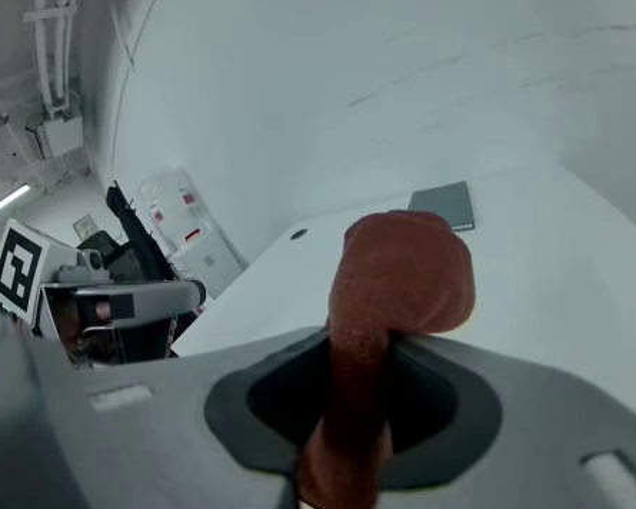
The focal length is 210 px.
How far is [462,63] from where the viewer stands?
32.2 centimetres

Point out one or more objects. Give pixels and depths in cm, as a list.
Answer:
- cloth [400, 269]: 9.7 cm

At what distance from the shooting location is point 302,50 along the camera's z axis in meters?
0.490

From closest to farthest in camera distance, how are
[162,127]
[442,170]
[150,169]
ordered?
[442,170]
[162,127]
[150,169]

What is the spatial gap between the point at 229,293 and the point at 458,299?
2.050 ft

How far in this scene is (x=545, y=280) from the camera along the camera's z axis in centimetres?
18.4

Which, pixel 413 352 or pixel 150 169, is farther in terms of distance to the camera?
pixel 150 169

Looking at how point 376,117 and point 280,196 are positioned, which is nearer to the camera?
point 376,117

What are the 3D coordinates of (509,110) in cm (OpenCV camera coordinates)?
(45.6, -33.7, 32.6)

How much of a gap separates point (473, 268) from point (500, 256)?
4.6 cm

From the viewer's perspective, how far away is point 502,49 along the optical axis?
0.817 feet

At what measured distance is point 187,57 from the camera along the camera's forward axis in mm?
699

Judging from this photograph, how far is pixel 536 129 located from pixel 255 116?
91.4cm

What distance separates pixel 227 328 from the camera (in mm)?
474

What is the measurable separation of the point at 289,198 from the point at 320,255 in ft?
1.356

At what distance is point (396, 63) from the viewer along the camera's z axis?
0.401 metres

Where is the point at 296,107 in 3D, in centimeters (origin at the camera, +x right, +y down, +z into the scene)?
(-8.3, -47.9, 61.9)

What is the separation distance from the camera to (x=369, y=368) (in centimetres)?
8.6
